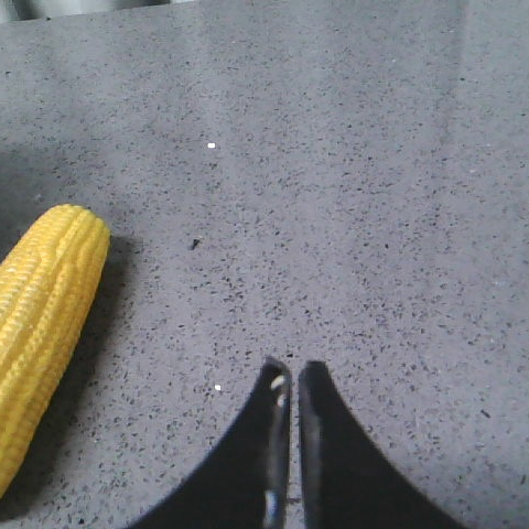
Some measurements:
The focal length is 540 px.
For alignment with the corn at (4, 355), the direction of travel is left.
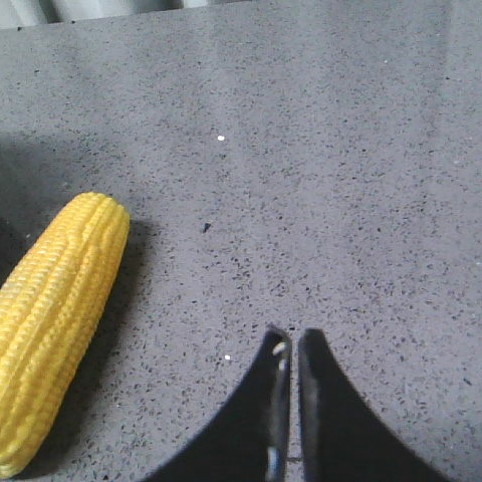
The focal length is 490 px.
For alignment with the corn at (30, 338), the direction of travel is left.
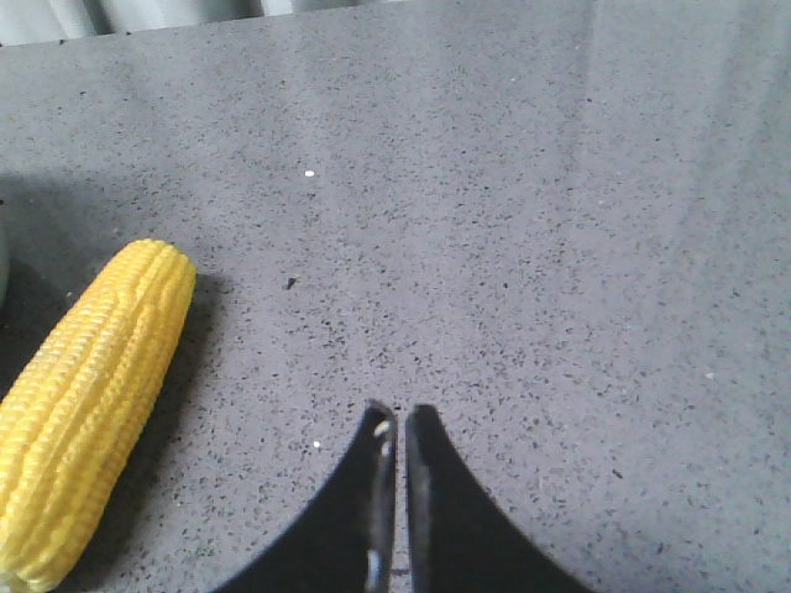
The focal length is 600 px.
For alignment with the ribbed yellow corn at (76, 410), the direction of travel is left.
